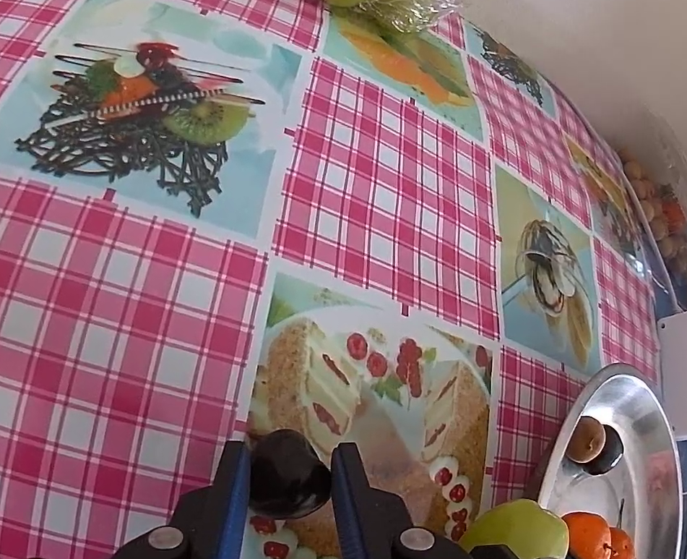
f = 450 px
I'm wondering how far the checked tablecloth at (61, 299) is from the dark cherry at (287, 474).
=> ~0.088 m
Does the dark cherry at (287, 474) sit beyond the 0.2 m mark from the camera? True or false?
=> false
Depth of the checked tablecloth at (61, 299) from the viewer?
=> ~0.118 m
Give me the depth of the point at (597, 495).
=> ~0.227 m
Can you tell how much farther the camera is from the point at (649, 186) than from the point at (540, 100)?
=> ~0.074 m
